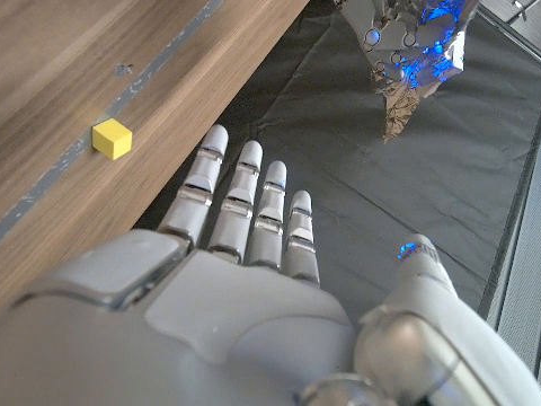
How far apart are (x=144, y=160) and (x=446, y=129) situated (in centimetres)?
80.0

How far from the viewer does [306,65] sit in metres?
0.710

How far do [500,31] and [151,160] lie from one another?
120.2 cm

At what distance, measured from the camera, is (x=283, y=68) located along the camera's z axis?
698 mm

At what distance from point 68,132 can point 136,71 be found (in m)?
0.090

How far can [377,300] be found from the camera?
0.576 metres

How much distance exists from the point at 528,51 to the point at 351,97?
2.450ft

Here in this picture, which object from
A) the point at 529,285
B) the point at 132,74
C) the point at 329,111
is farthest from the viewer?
the point at 529,285

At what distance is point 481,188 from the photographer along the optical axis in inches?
27.43

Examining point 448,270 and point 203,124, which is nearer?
point 203,124

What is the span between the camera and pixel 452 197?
2.214 feet

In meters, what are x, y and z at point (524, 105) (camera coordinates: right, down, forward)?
(0.854, -0.302, 0.786)

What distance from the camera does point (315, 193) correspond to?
1.990 feet

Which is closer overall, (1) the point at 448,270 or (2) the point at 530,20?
(1) the point at 448,270

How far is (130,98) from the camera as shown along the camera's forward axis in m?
0.302

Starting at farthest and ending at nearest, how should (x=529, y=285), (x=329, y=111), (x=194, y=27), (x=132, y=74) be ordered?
(x=529, y=285)
(x=329, y=111)
(x=194, y=27)
(x=132, y=74)

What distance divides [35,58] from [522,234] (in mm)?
1799

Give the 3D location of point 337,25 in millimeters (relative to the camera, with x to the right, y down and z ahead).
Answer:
(205, -492, 757)

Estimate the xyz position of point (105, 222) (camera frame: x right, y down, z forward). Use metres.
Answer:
(-0.251, 0.029, 0.404)

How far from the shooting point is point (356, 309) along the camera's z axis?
0.562 metres

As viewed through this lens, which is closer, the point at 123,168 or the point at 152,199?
the point at 123,168

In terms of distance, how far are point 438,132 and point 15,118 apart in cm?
86.7

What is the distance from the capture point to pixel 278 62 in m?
0.701
